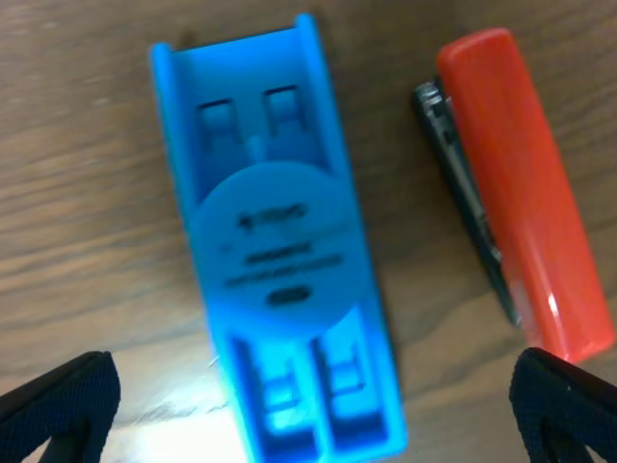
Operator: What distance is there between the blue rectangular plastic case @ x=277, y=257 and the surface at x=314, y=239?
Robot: Around 1.2 centimetres, point to point.
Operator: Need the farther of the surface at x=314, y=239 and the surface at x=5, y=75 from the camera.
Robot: The surface at x=5, y=75 is more distant.
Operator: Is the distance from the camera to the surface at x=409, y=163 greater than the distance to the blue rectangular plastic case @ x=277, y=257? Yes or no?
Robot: yes
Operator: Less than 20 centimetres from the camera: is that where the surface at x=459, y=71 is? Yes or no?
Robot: yes
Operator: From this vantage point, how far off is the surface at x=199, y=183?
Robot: Depth: 12.6 centimetres.
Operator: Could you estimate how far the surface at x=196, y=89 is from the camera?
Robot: About 13.1 centimetres.
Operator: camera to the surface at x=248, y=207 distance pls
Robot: The surface at x=248, y=207 sits about 12.2 centimetres away.
